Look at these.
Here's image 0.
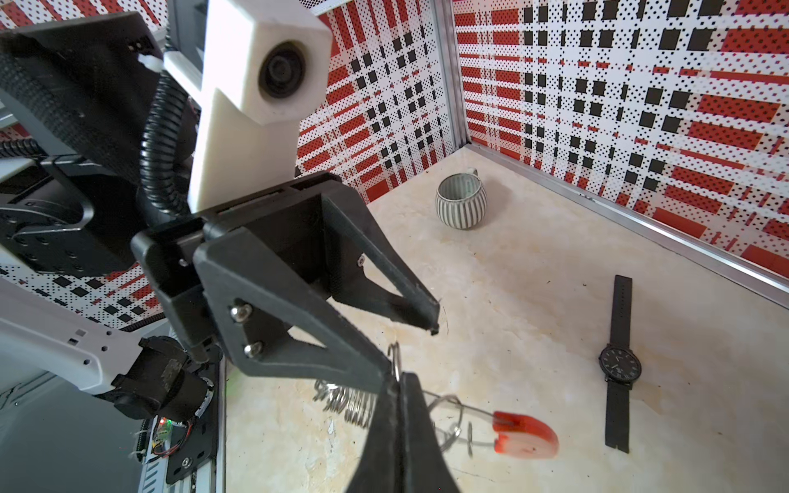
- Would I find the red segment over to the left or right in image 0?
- Right
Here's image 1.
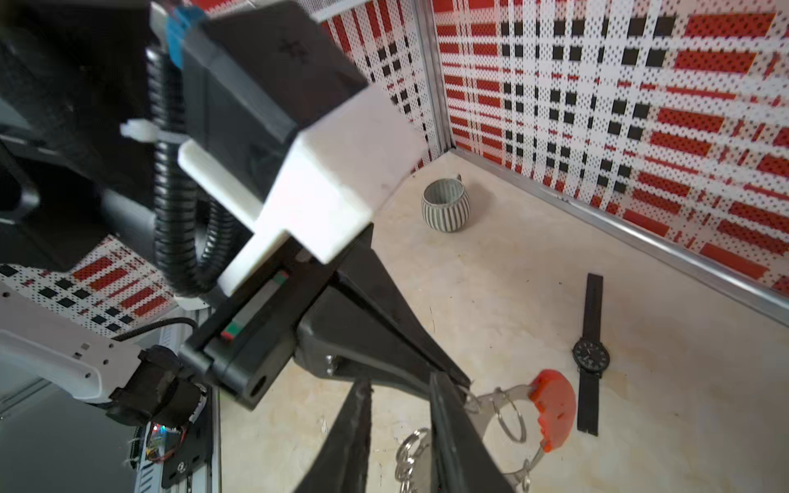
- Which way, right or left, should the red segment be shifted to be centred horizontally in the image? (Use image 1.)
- Left
